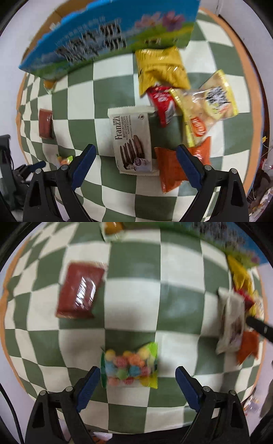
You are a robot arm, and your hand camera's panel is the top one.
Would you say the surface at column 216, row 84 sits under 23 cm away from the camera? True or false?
True

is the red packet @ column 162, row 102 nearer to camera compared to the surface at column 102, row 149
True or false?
True

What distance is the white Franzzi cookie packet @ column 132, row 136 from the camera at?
Approx. 17.3 cm

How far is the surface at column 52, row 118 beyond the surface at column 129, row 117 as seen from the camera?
Approx. 4.2 cm

